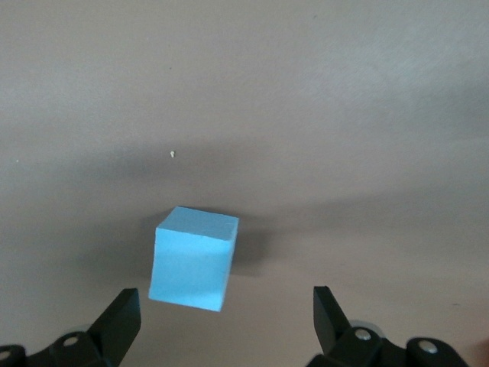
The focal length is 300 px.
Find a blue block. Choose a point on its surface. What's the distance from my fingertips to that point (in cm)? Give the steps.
Where the fingertips would meet: at (226, 292), depth ≈ 16.4 cm
Blue block: at (194, 258), depth ≈ 22.4 cm
Ahead = object depth - fingertip depth = 22.4 - 16.4 = 6.0 cm
Right of the fingertips ≈ -2.9 cm
Down from the fingertips ≈ -0.4 cm
Distance = sqrt(ahead^2 + right^2 + down^2) = sqrt(6.0^2 + (-2.9)^2 + (-0.4)^2) = 6.7 cm
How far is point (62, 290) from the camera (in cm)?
30.1
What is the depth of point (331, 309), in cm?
12.3
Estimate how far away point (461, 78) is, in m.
0.238
